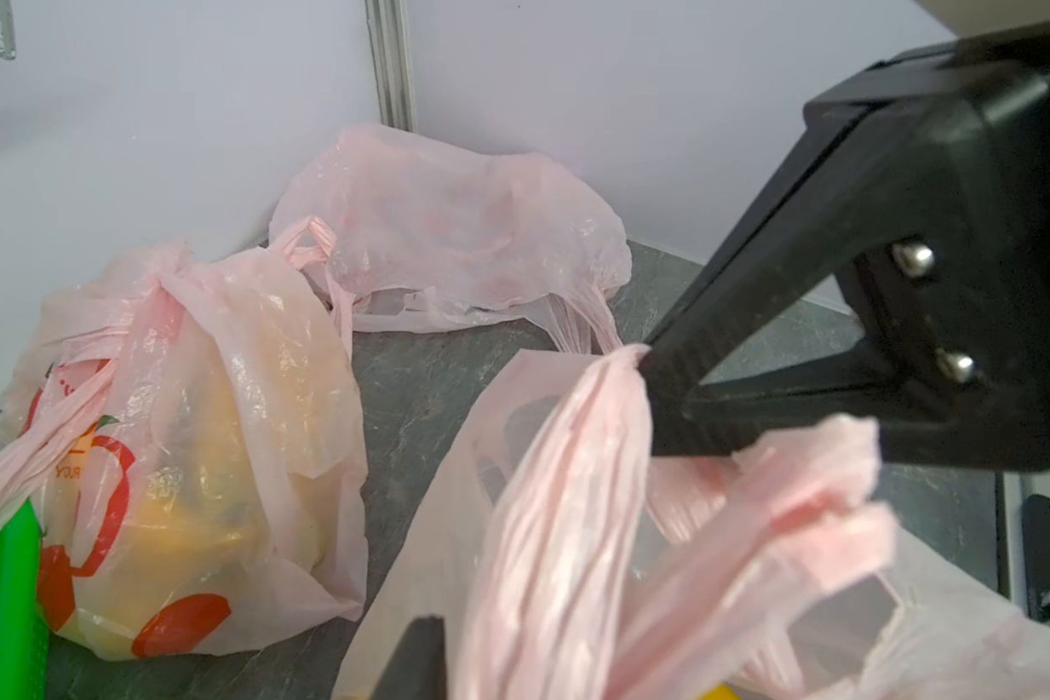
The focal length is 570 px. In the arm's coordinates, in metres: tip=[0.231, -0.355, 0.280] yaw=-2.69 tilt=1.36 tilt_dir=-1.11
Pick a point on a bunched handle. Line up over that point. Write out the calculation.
Bunched handle: pixel (554, 527)
Going straight down, the gripper lands at: (502, 647)
Offset right in the picture: about 0.007 m
Offset up in the picture: about 0.002 m
Picture right, in the arm's axes = (cos(yaw), sin(yaw)) = (cos(-2.69), sin(-2.69)) = (-0.900, -0.436)
Picture up, in the arm's axes = (-sin(yaw), cos(yaw)) = (0.436, -0.900)
Move = offset right * picture right + offset up * picture up = 0.007 * (-0.900, -0.436) + 0.002 * (0.436, -0.900) = (-0.005, -0.005) m
Target = tip + move = (0.231, -0.355) + (-0.005, -0.005) = (0.226, -0.360) m
Length of the move = sqrt((-0.005)^2 + (-0.005)^2) = 0.007 m
Lined up to begin with (within 0.02 m)? 0.007 < 0.02, so yes
